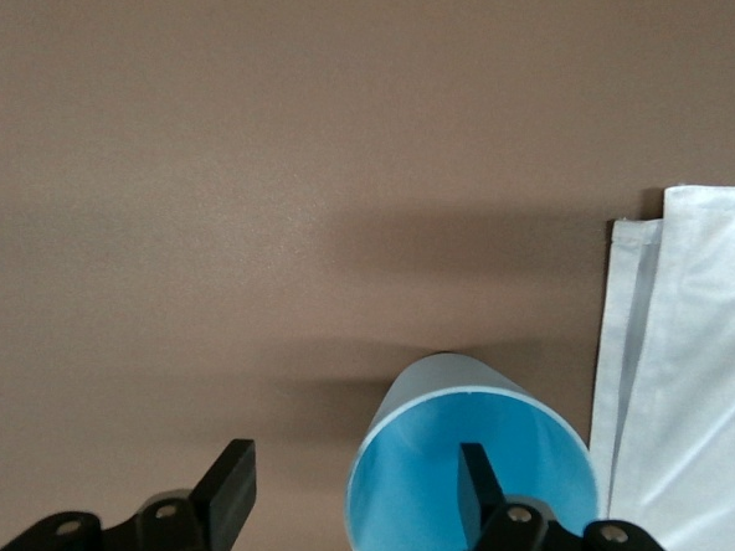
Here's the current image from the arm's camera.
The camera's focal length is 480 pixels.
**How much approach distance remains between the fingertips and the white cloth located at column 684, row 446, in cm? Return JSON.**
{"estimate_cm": 5.6}

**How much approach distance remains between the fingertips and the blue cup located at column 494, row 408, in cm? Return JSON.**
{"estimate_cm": 6.0}

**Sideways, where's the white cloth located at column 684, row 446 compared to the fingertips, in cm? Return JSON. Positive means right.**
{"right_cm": 14.8}

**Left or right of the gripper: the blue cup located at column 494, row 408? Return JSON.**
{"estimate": "right"}

